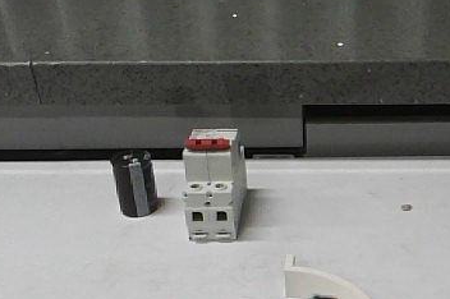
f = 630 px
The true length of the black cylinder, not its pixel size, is 5.2 centimeters.
